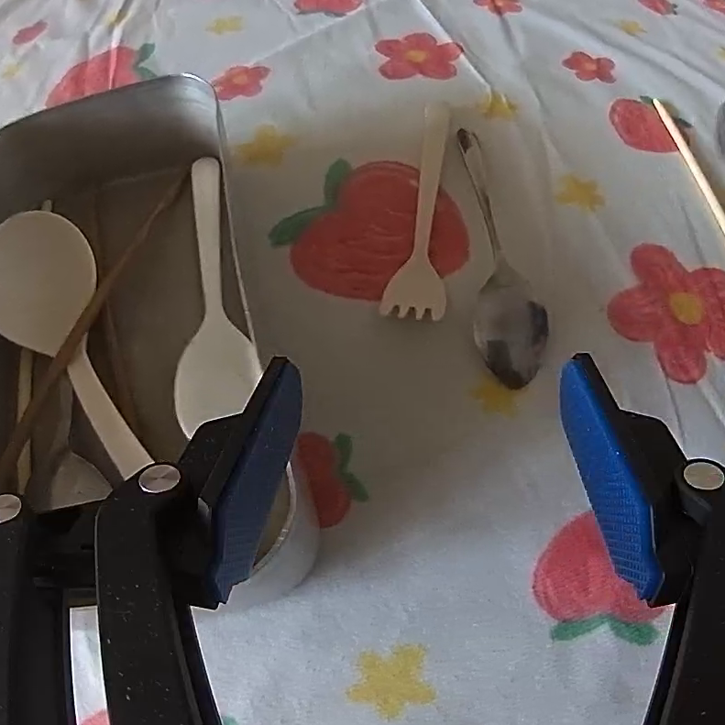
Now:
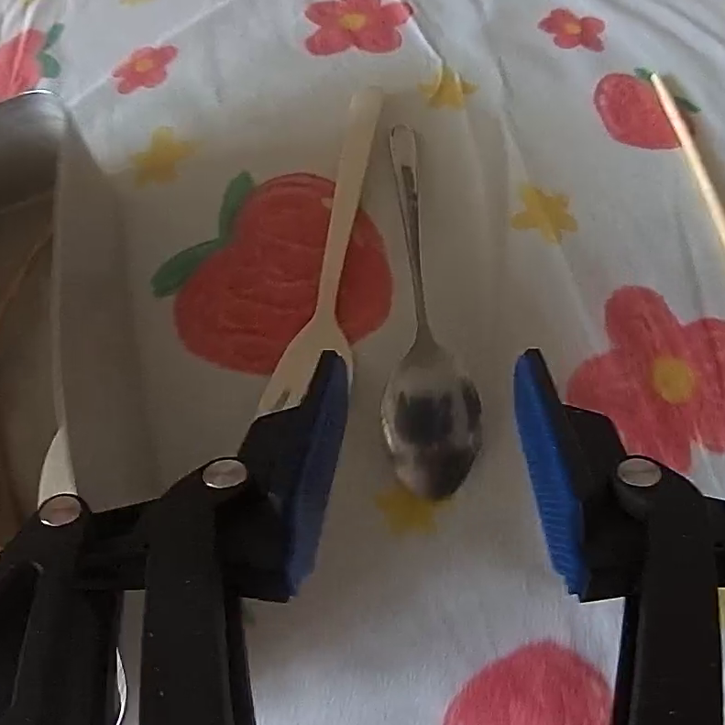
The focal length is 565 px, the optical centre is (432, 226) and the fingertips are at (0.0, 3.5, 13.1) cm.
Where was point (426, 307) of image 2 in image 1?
[498, 254]
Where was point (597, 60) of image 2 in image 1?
[610, 89]
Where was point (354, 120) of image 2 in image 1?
[429, 125]
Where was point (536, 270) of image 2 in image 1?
[578, 231]
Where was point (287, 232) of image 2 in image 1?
[383, 202]
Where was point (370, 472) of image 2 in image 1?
[463, 368]
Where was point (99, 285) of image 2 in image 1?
[236, 232]
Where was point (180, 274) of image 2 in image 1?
[293, 230]
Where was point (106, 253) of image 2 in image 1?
[236, 210]
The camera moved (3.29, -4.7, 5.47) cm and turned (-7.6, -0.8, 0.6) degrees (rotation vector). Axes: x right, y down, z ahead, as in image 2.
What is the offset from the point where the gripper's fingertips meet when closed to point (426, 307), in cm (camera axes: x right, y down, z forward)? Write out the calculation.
Same point in image 1: (498, 254)
Lens distortion: small
Without the rotation = (498, 254) rotated by (7.6, 0.8, -0.6) degrees = (506, 178)
Shift in y = 178 - 307 = -129 px
Pixels from centre = 178 - 226 = -48 px
Depth = (focal length * move down - pixels from centre * move ahead) / shift = (565 * (-4.7) - (-48) * 5.47) / (-129) = (-2655.5 - (-262.56)) / (-129) = -2392.94 / (-129) = 18.5 cm
Right of the camera = (x - centre x) * depth / focal length = (426 - 432) * 18.5 / 565 = -0.2 cm
Down from the camera = (y - centre y) * depth / focal length = (307 - 226) * 18.5 / 565 = 2.7 cm
From the fingertips = (right, down, depth) - fingertips = (-0.2, 2.7, 18.5) - (0.0, 3.5, 13.1) = (-0.2, -0.8, 5.4) cm
Between the fingers? no
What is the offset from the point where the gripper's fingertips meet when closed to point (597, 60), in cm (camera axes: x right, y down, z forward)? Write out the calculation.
Same point in image 1: (610, 89)
Lens distortion: small
Without the rotation = (610, 89) rotated by (7.6, 0.8, -0.6) degrees = (625, 4)
Shift in y = 4 - 60 = -56 px
Pixels from centre = 4 - 226 = -222 px
Depth = (focal length * move down - pixels from centre * move ahead) / shift = (565 * (-4.7) - (-222) * 5.47) / (-56) = (-2655.5 - (-1214.34)) / (-56) = -1441.16 / (-56) = 25.7 cm
Right of the camera ~ 7.9 cm
Down from the camera ~ -8.0 cm
From the fingertips = (right, down, depth) - fingertips = (7.9, -8.0, 25.7) - (0.0, 3.5, 13.1) = (7.9, -11.5, 12.6) cm
Between the fingers? no
